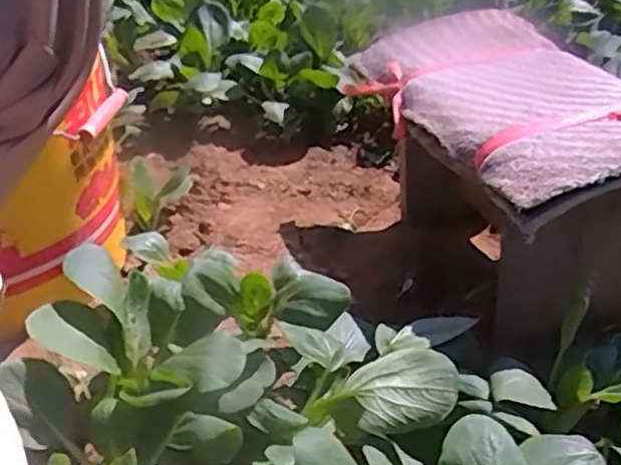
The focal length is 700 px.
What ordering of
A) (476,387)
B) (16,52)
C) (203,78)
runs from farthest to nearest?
(203,78) > (476,387) > (16,52)

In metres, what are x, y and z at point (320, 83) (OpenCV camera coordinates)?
(0.014, -0.196, 0.940)

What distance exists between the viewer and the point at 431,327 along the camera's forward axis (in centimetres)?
52.1

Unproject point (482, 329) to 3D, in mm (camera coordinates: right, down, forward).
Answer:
(157, 89, 631)

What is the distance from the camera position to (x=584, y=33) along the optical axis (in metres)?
1.157

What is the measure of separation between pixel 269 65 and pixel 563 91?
422mm

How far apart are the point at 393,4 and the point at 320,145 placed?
1.399ft

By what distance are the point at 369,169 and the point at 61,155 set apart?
0.413 metres

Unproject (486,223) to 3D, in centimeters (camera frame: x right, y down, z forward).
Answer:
(19.1, -0.9, 75.4)

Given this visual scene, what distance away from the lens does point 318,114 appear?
3.107 ft

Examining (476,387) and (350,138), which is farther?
(350,138)

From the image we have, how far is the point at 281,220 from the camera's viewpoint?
2.557 ft

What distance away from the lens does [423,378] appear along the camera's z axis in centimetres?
44.9

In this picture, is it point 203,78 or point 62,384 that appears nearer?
point 62,384

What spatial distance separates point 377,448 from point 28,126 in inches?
10.89

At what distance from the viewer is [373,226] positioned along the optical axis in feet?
2.610

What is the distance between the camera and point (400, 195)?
81.4 cm

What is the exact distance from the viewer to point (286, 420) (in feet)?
1.571

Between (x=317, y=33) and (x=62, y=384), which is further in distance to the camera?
(x=317, y=33)

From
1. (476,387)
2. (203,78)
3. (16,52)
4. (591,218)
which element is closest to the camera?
(16,52)

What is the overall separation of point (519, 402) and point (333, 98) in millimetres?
591

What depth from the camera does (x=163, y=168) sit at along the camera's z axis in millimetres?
922

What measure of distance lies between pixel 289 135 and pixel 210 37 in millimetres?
178
